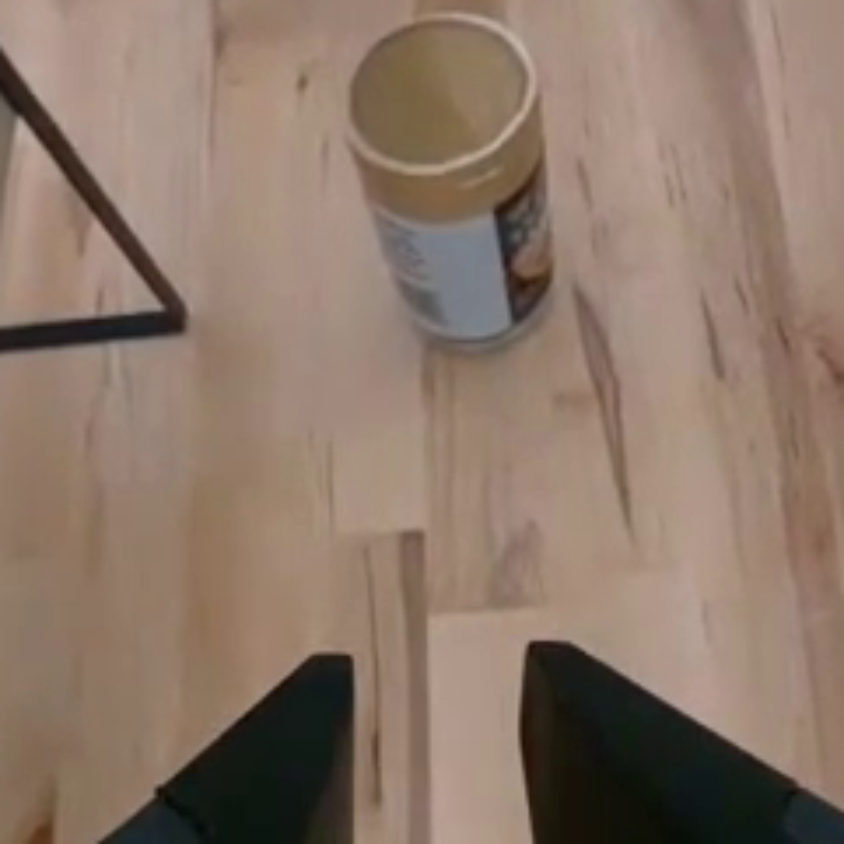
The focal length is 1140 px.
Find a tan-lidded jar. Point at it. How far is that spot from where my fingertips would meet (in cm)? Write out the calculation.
Where the fingertips would meet: at (446, 710), depth ≈ 11.0 cm
Tan-lidded jar: at (446, 99), depth ≈ 33.3 cm
Ahead = object depth - fingertip depth = 33.3 - 11.0 = 22.3 cm
Right of the fingertips ≈ 2.1 cm
Down from the fingertips ≈ -14.0 cm
Distance = √(ahead² + right² + down²) = √(22.3² + 2.1² + (-14.0)²) = 26.4 cm
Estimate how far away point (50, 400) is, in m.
0.456
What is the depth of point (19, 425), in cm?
45.6
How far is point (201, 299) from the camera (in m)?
0.458
